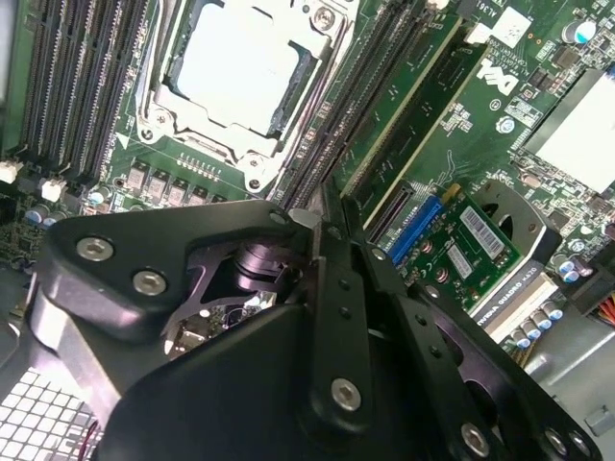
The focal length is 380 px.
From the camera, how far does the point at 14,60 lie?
6.44 inches

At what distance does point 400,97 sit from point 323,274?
0.096m

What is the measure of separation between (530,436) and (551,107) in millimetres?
154

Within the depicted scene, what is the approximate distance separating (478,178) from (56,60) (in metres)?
0.203

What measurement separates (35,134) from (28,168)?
1.6 centimetres

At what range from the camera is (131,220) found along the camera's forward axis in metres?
0.084

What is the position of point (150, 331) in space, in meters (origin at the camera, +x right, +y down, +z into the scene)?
(-0.028, 0.019, 0.068)

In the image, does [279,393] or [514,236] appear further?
[514,236]

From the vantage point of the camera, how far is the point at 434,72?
16.2cm

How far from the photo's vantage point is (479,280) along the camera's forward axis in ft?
0.476

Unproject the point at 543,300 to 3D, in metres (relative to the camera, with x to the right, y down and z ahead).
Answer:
(0.134, 0.041, 0.213)

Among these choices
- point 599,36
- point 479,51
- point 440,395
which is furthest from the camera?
point 599,36

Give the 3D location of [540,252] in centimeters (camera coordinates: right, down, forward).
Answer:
(8.3, 0.9, 13.4)

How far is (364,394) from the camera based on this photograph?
0.066m

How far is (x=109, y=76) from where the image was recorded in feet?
0.546

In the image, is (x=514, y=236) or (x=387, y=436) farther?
(x=514, y=236)

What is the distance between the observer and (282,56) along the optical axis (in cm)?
15.8

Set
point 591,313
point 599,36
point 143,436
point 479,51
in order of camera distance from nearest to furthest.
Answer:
point 143,436
point 479,51
point 599,36
point 591,313

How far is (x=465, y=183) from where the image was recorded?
0.194 metres

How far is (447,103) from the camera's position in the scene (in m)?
0.144

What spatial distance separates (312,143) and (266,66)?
0.041m

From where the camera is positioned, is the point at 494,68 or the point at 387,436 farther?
the point at 494,68
